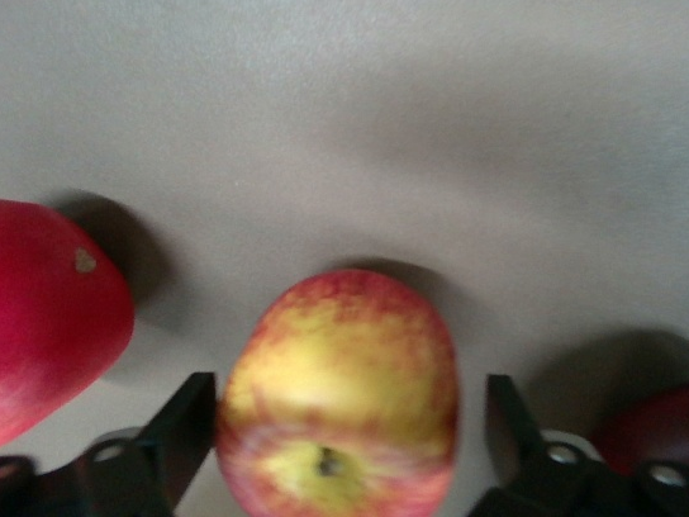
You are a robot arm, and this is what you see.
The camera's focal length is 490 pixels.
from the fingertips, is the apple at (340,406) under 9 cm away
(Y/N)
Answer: Y
